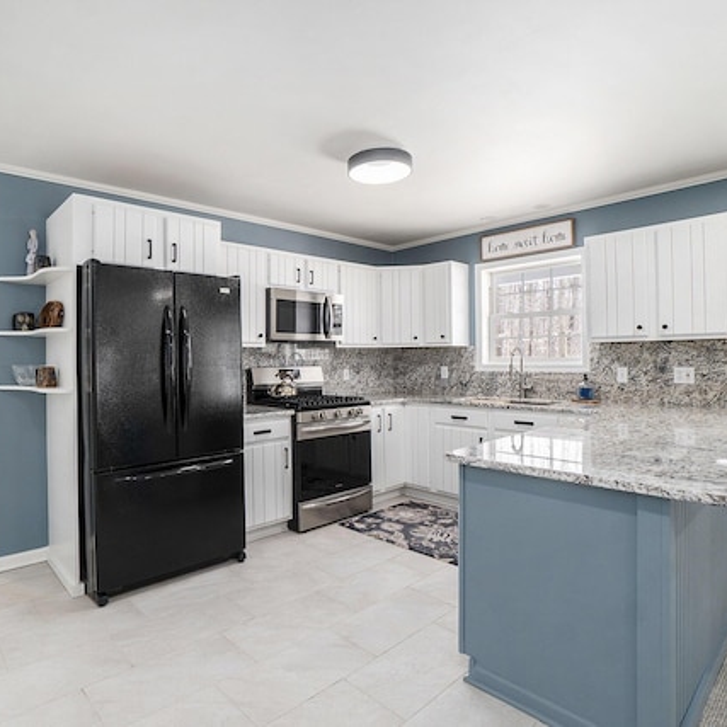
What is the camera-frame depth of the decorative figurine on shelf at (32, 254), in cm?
321.3
